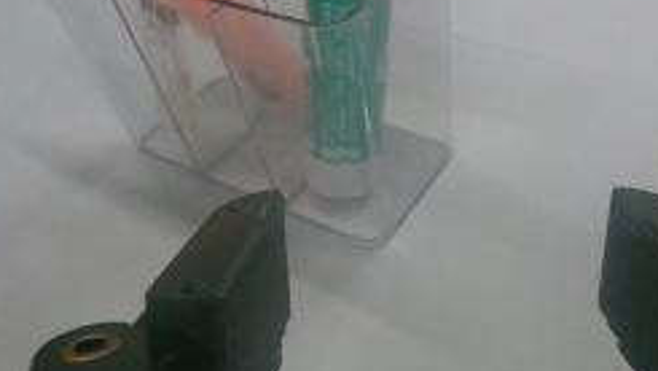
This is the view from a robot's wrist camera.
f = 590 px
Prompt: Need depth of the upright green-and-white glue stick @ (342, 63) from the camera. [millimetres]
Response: 151 mm

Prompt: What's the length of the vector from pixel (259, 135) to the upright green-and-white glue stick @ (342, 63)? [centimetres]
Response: 5.1 cm

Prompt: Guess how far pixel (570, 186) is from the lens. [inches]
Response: 8.2 in

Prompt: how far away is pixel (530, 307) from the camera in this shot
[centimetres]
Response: 17.6 cm

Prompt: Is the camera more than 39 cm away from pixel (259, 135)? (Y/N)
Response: N

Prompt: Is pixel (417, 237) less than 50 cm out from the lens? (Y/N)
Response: Y

